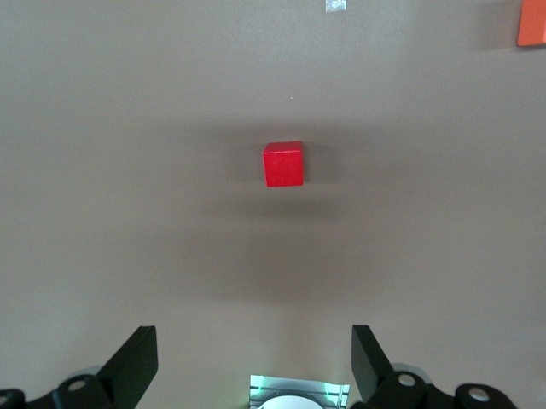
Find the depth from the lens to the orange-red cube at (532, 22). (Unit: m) 0.366
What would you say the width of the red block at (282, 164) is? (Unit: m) 0.052
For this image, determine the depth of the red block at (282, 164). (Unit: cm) 42.5
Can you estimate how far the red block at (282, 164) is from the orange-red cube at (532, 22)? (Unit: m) 0.320
